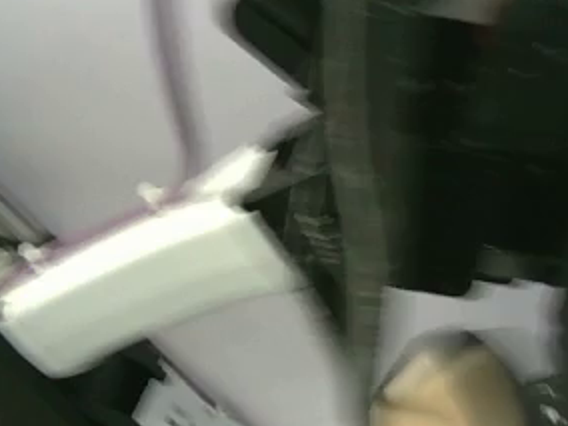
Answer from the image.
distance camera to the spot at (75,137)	58.8 centimeters.
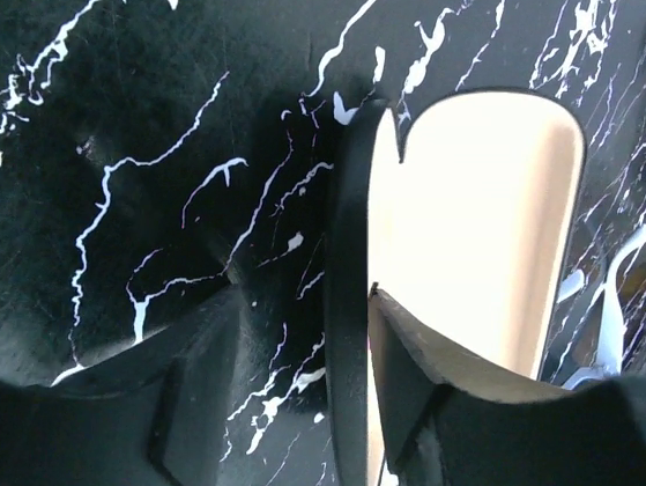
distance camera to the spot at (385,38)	15.5 centimeters.
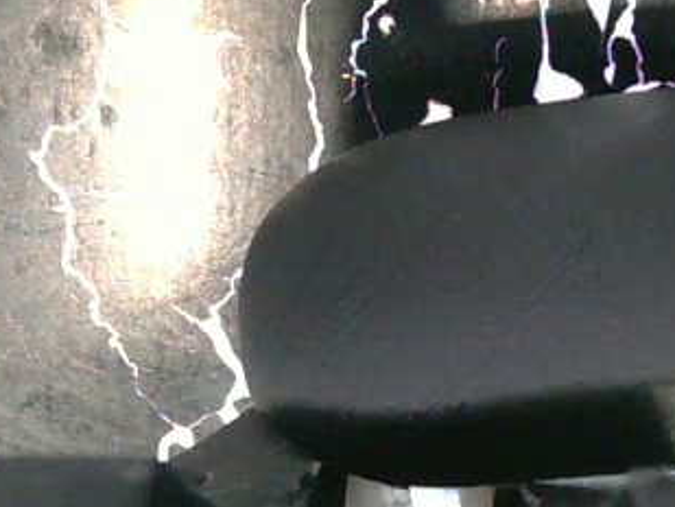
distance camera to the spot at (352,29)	13.8 centimeters.
